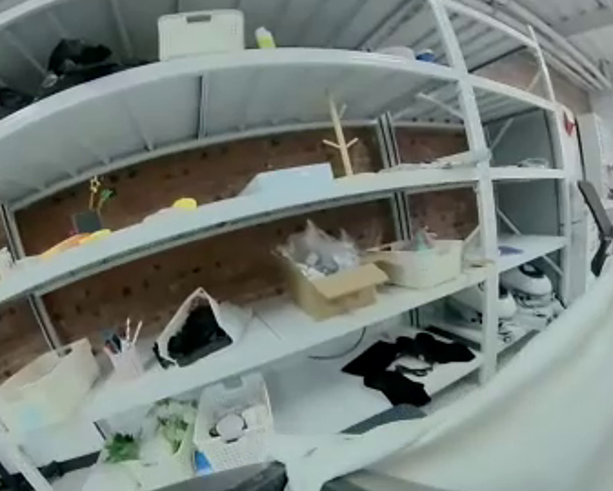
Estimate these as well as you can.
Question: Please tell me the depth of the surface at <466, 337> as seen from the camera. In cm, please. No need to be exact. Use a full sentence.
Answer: In camera coordinates, the surface at <466, 337> has a depth of 136 centimeters.

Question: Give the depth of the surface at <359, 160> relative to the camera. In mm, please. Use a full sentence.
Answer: From the viewpoint of this photo, the surface at <359, 160> is 1613 millimeters away.

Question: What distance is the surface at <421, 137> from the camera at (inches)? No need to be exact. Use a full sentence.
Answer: Looking through the camera, the surface at <421, 137> is about 70 inches away.

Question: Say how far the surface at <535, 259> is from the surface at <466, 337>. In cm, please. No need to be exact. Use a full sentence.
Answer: A straight line from the surface at <535, 259> to the surface at <466, 337> would be 80 centimeters long.

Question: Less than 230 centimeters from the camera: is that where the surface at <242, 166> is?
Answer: yes

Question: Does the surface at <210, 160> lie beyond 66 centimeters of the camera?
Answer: yes

